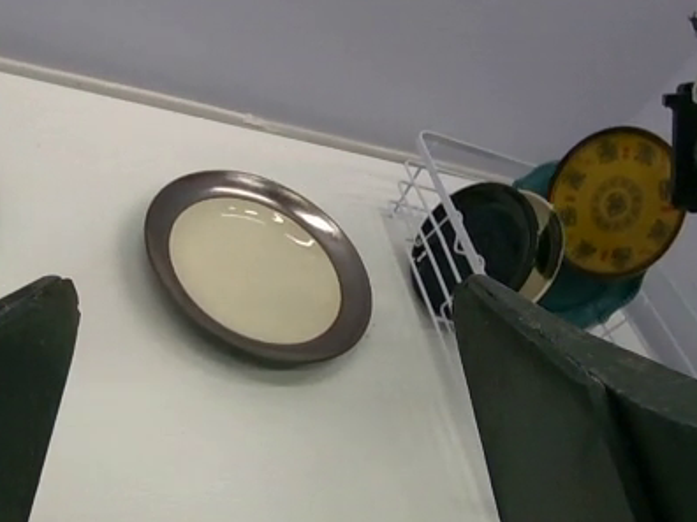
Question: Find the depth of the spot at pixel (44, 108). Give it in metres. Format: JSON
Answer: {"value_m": 0.64}

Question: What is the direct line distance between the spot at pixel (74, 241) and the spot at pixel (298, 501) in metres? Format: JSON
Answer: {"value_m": 0.27}

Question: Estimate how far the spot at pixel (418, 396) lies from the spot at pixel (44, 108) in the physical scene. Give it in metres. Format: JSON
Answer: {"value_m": 0.45}

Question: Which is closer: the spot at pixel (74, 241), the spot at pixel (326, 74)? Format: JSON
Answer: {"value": "spot at pixel (74, 241)"}

